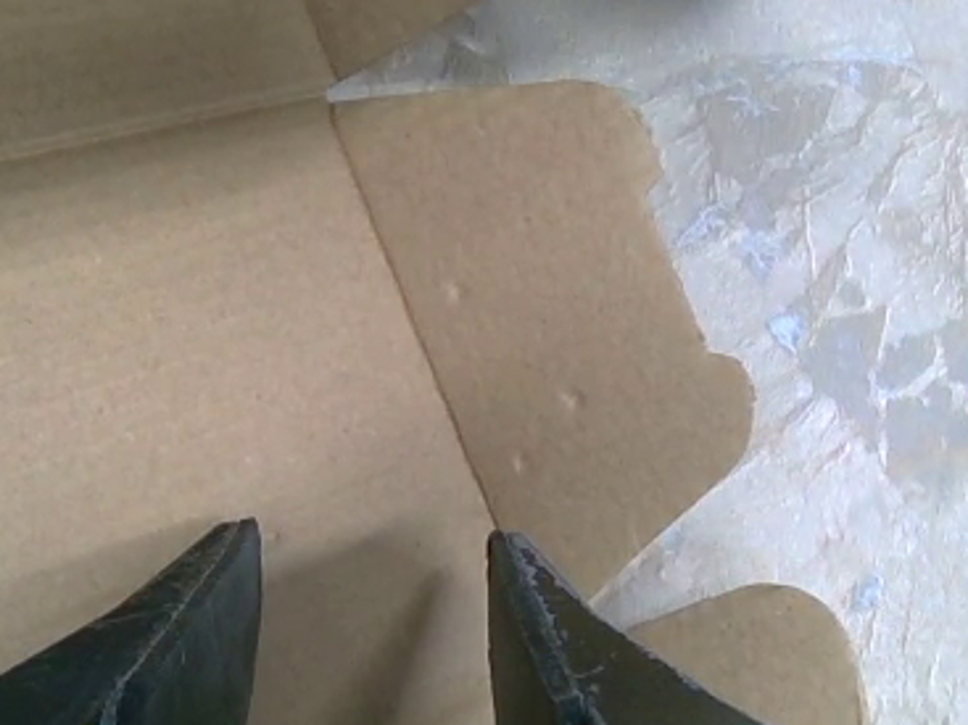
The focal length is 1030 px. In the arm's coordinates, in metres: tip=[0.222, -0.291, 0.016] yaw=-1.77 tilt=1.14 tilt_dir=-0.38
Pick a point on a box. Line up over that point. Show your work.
Box: at (17, 275)
Where the gripper would land: (350, 564)
Offset right in the image ≈ -0.052 m
Offset up in the image ≈ 0.039 m
Image right, in the arm's axes = (cos(yaw), sin(yaw)) = (cos(-1.77), sin(-1.77)) = (-0.198, -0.980)
Image up, in the arm's axes = (-sin(yaw), cos(yaw)) = (0.980, -0.198)
Move = offset right × image right + offset up × image up = -0.052 × (-0.198, -0.980) + 0.039 × (0.980, -0.198) = (0.049, 0.043) m
Target = tip + move = (0.222, -0.291) + (0.049, 0.043) = (0.271, -0.248) m
Distance to move = √(0.049² + 0.043²) = 0.065 m
Lined up before moving (within 0.02 m)? 0.065 ≥ 0.02, so no
